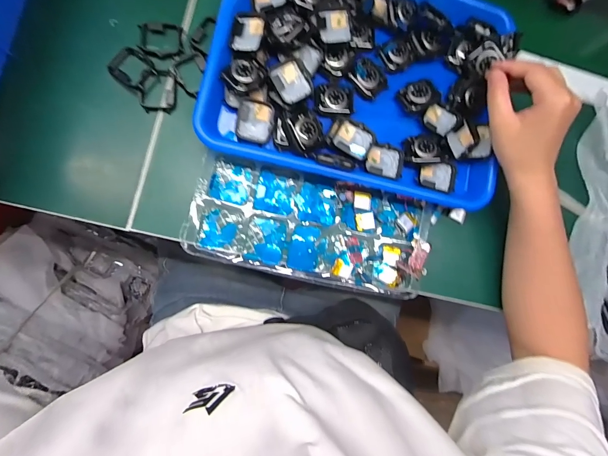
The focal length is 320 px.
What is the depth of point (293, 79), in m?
0.33
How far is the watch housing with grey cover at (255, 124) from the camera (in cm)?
33.8
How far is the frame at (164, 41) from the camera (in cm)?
34.8
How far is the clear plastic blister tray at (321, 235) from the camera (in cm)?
35.4
